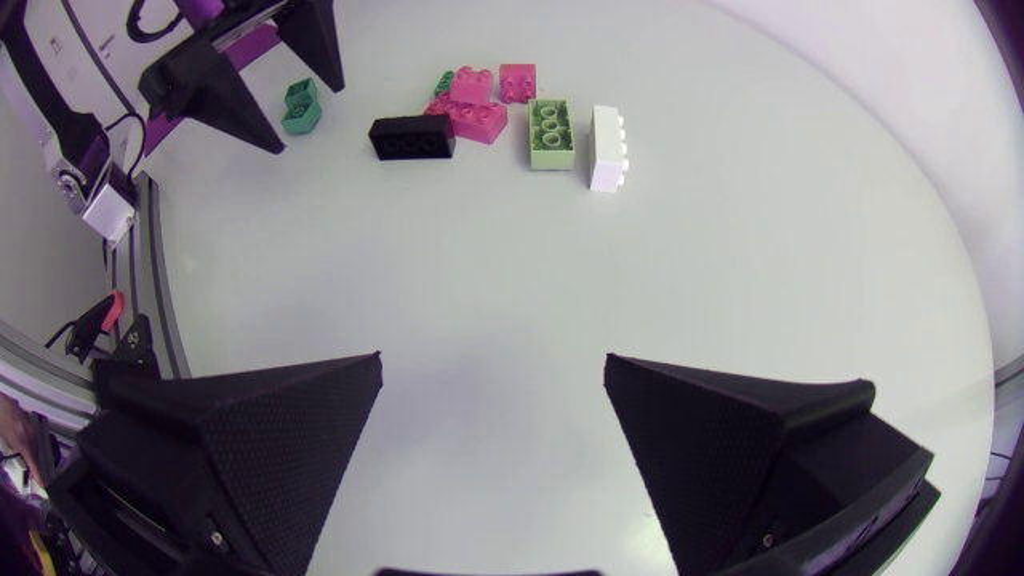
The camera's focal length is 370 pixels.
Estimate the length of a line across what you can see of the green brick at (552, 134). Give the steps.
Actual size: about 3.2 cm
Edges: (530, 134), (572, 134)
Size in the image = 572 - 530 = 42 px
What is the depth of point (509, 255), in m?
0.233
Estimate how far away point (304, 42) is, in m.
0.199
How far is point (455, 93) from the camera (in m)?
0.264
